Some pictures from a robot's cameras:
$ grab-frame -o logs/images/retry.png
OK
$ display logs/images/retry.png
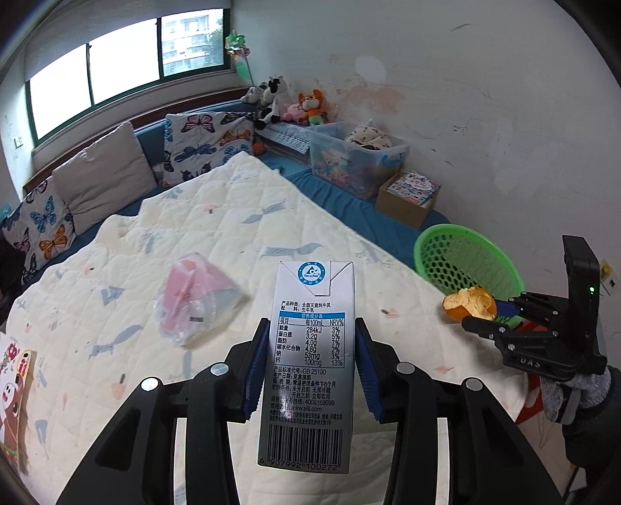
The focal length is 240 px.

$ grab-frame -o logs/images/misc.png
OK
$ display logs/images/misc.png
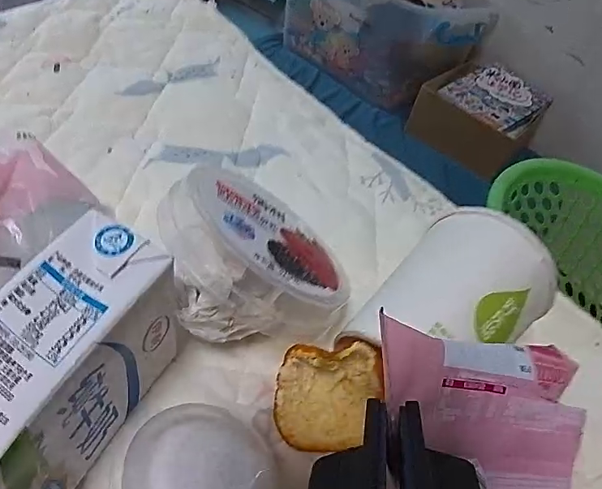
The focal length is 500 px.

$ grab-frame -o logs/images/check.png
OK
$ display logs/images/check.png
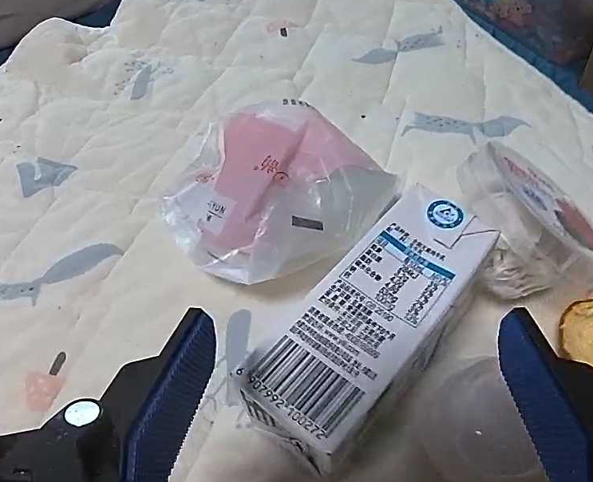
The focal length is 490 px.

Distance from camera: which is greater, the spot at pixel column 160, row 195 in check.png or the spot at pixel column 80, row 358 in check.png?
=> The spot at pixel column 160, row 195 in check.png.
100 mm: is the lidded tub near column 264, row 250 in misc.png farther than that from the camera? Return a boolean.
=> True
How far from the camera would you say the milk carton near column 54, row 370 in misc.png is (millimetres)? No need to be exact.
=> About 129 mm.
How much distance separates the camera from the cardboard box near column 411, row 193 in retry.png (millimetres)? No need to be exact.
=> About 920 mm.
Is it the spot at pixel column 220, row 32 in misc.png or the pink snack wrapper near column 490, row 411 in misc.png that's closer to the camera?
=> The pink snack wrapper near column 490, row 411 in misc.png.
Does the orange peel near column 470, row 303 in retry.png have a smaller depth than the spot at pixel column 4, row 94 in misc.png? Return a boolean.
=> True
